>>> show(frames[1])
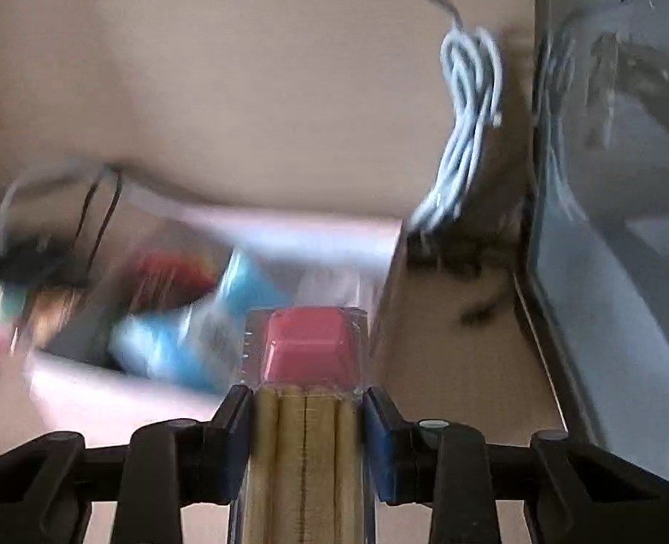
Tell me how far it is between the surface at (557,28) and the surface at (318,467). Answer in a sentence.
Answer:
distance from the surface at (557,28) to the surface at (318,467) is roughly 29.0 cm
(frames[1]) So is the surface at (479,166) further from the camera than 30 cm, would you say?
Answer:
yes
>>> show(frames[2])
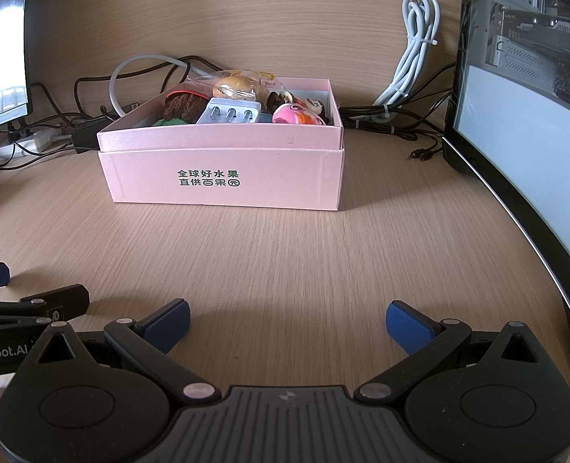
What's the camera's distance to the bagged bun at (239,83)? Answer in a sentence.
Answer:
The bagged bun at (239,83) sits 26.1 cm from the camera.
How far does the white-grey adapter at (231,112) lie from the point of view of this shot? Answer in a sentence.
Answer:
The camera's distance to the white-grey adapter at (231,112) comes out to 24.2 cm.
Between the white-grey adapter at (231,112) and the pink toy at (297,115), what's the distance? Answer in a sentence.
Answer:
The real-world distance between the white-grey adapter at (231,112) and the pink toy at (297,115) is approximately 5.9 cm.
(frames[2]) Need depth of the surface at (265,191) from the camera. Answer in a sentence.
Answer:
The depth at the surface at (265,191) is 21.7 cm.
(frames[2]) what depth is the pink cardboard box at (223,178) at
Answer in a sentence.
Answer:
The distance between the lens and the pink cardboard box at (223,178) is 21.2 cm.
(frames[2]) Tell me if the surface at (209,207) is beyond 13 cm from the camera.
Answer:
yes
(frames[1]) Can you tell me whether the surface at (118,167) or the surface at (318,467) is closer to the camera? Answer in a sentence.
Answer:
Weighing the surface at (118,167) against the surface at (318,467) for camera distance, the nearer is the surface at (318,467).
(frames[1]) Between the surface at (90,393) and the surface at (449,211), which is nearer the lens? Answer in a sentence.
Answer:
Checking the surface at (449,211) against the surface at (90,393), the one with less depth is the surface at (90,393).
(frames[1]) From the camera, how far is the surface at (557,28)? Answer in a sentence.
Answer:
Along the camera's viewing axis, the surface at (557,28) is 28.8 cm out.
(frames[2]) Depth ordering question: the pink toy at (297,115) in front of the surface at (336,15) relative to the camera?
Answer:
yes
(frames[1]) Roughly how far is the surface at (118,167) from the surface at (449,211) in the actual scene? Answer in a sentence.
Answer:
The 3D distance between the surface at (118,167) and the surface at (449,211) comes to 28.3 cm.
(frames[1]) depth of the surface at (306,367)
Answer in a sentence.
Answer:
The range from the camera to the surface at (306,367) is 14.4 cm.
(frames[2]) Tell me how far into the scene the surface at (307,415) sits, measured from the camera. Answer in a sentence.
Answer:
From the lens, the surface at (307,415) is about 5.0 cm away.
